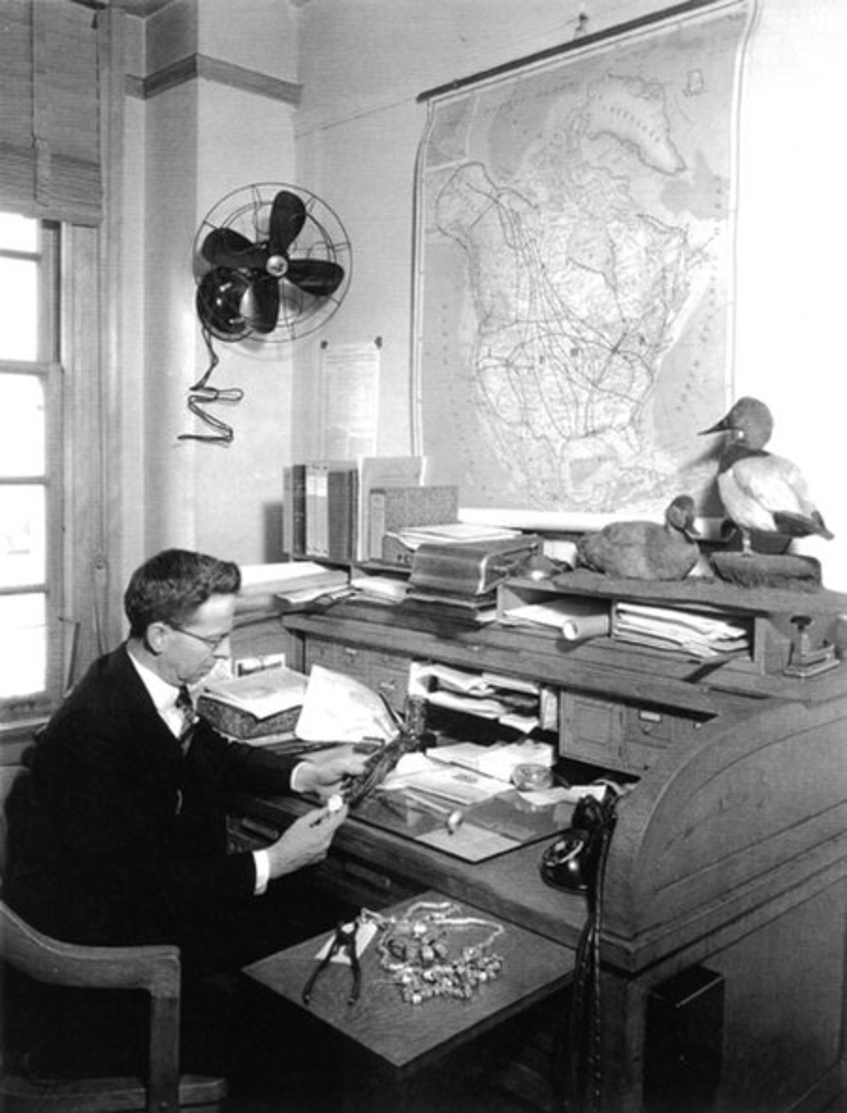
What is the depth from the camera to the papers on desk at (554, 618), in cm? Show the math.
Edge pixels: (501, 614), (610, 625)
Real span parallel to the image plane ≈ 26.5 cm
Span in the image = √((610 - 501)² + (625 - 614)²) = 110 px
Focal length ≈ 1050 px
Distance = focal length · real span / span in the image = 1050 · 26.5 / 110 = 253.0 cm
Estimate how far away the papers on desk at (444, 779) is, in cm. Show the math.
Edge pixels: (397, 764), (503, 793)
Real span parallel to the image plane ≈ 25.5 cm
Span in the image = √((503 - 397)² + (793 - 764)²) = 110 px
Distance = focal length · real span / span in the image = 1050 · 25.5 / 110 = 243.4 cm
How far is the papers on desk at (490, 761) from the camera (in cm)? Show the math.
Edge pixels: (426, 754), (554, 750)
Real span parallel to the image plane ≈ 31.1 cm
Span in the image = √((554 - 426)² + (754 - 750)²) = 128 px
Distance = focal length · real span / span in the image = 1050 · 31.1 / 128 = 255.1 cm
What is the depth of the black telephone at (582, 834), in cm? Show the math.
Edge pixels: (609, 784), (568, 892)
Real span parallel to the image plane ≈ 20.9 cm
Span in the image = √((609 - 568)² + (892 - 784)²) = 116 px
Distance = focal length · real span / span in the image = 1050 · 20.9 / 116 = 189.2 cm
